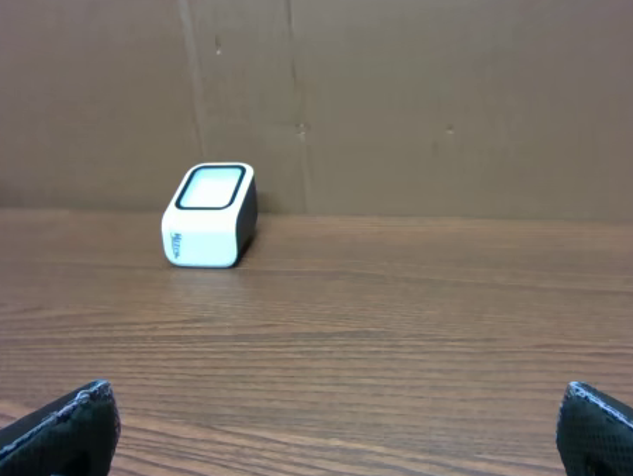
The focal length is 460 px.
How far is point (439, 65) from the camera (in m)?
0.55
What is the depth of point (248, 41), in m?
0.58
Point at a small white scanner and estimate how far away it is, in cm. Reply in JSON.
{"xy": [208, 220], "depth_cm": 51.0}
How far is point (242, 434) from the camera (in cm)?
31.5
